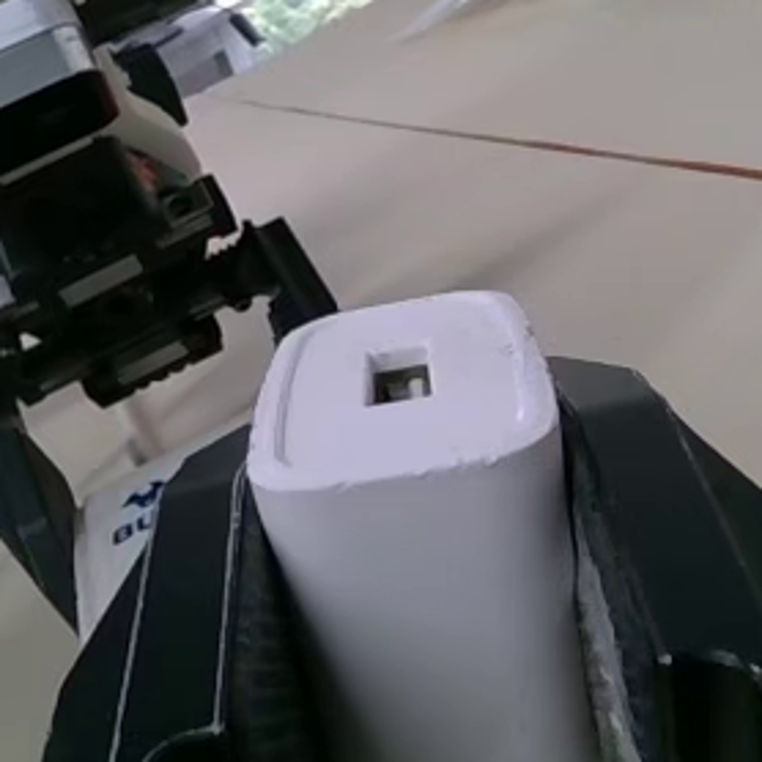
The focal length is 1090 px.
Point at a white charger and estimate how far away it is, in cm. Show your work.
Location: (426, 598)
Opposite edges: (312, 633), (574, 591)
Apparent span = √((574 − 312)² + (633 − 591)²) = 265 px
Physical span ≈ 1.9 cm
Depth = focal length × physical span ÷ apparent span = 1090 × 1.9 ÷ 265 = 7.8 cm
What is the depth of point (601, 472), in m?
0.072
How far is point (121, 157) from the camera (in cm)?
22.8
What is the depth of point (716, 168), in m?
0.313
